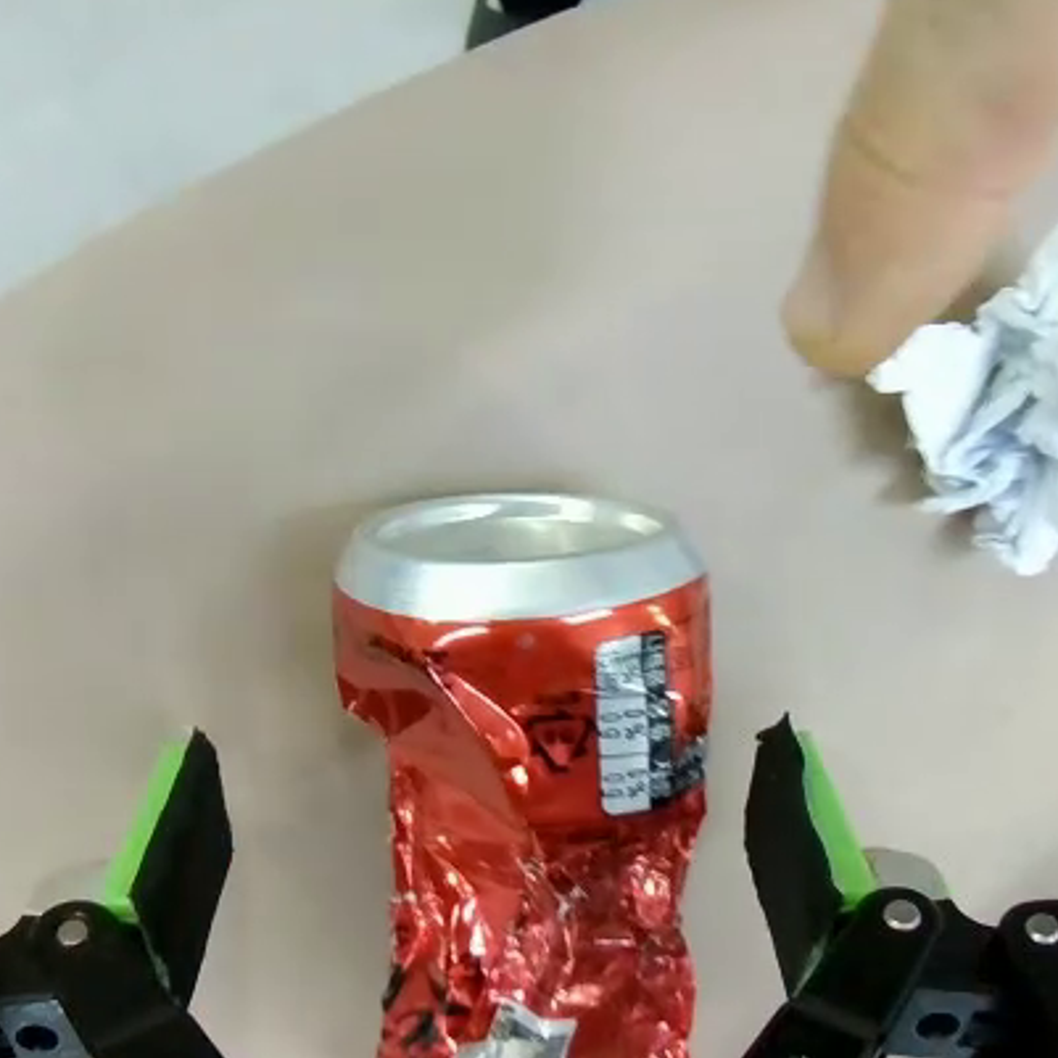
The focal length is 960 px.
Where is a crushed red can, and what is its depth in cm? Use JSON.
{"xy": [518, 631], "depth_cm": 11.0}
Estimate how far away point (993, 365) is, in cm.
14.0
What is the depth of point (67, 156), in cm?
92.5
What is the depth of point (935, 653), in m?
0.171
